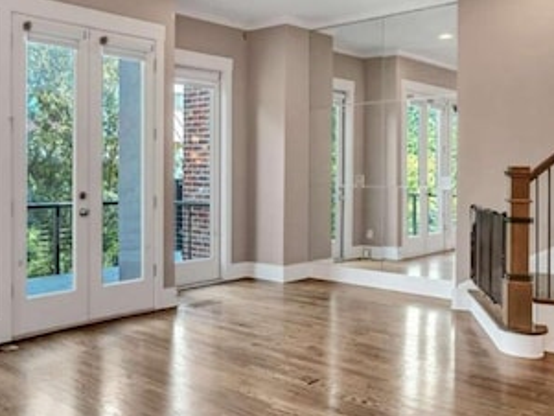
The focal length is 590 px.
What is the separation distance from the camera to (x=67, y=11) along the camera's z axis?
15.1 feet

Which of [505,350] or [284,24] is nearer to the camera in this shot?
[505,350]

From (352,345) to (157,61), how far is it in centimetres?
305

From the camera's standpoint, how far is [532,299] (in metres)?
4.79

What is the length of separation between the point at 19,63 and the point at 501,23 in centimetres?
433

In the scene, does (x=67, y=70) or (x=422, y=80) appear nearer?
(x=67, y=70)

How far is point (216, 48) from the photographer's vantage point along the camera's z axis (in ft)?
22.7

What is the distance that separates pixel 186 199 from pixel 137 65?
1994mm

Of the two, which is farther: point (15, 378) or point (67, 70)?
point (67, 70)

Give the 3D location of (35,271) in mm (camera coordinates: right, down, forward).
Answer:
(-1947, 518, 4527)

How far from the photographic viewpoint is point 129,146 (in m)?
5.28

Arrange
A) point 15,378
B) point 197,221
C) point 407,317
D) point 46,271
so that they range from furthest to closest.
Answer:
point 197,221 > point 407,317 > point 46,271 > point 15,378

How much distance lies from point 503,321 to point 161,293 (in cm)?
288

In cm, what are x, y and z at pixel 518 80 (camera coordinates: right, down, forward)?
(211, -117, 582)

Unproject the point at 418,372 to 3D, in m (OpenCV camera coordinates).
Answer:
(0.89, 1.08, 4.20)

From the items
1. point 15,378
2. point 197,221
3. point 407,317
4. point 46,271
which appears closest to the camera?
point 15,378

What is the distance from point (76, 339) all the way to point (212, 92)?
3566 millimetres

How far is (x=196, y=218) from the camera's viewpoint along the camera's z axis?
22.9 ft

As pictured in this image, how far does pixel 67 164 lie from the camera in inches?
186

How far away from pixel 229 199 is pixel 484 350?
3.30m

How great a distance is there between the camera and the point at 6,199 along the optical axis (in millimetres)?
4228

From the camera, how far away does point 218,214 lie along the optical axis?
7.11m

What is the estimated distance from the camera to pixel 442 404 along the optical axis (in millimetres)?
3660
